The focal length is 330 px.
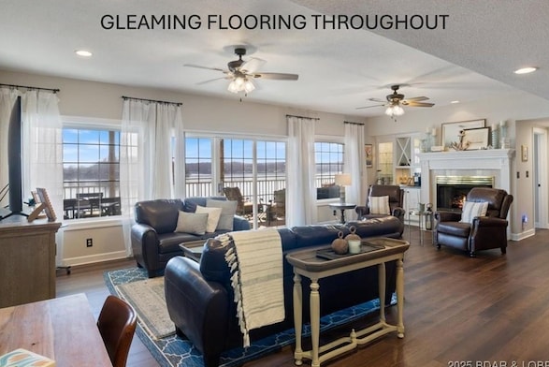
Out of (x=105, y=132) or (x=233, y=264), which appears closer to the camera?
(x=233, y=264)

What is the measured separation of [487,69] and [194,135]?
458 centimetres

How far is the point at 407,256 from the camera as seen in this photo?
16.8 feet

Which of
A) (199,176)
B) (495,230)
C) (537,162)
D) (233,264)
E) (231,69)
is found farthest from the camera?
(537,162)

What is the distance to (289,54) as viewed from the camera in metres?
3.76

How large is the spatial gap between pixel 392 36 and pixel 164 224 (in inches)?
150

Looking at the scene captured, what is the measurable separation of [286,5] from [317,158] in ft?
17.7

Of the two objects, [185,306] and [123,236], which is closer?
[185,306]

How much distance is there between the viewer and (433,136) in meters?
7.08

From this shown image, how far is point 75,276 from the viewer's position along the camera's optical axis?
441 cm

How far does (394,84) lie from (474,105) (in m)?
2.60

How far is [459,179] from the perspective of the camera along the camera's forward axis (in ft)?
22.3

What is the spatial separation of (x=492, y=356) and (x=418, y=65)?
322 centimetres

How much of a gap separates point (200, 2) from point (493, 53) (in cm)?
226

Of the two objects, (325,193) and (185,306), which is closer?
(185,306)

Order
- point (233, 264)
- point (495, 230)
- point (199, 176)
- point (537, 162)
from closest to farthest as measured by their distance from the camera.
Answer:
point (233, 264) < point (495, 230) < point (199, 176) < point (537, 162)

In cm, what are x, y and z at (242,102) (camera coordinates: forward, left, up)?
(648, 62, 158)

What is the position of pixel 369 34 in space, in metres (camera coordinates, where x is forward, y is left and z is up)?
(3.13, -0.91, 1.43)

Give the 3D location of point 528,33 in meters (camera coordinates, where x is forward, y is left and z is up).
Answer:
(2.05, -1.61, 0.95)

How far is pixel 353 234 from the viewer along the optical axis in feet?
8.58

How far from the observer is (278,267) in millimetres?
2422

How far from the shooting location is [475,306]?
128 inches

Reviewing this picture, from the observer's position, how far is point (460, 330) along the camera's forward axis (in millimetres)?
2785
